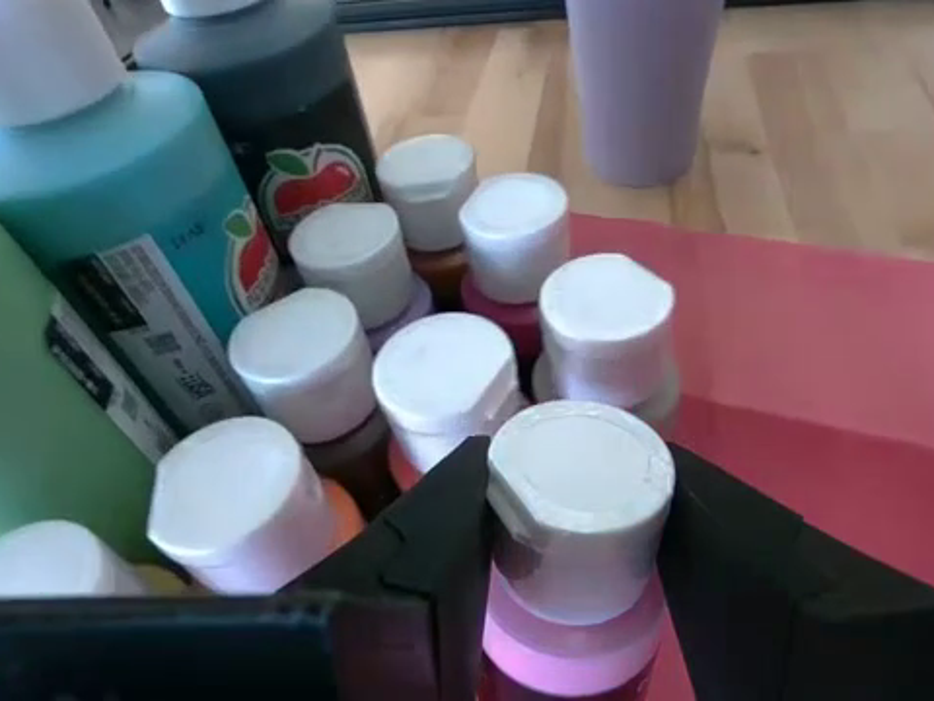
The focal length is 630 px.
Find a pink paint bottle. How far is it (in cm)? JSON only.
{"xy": [514, 213], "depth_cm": 15.0}
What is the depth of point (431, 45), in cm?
48.1
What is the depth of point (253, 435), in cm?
11.1
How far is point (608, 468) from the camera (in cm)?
8.7
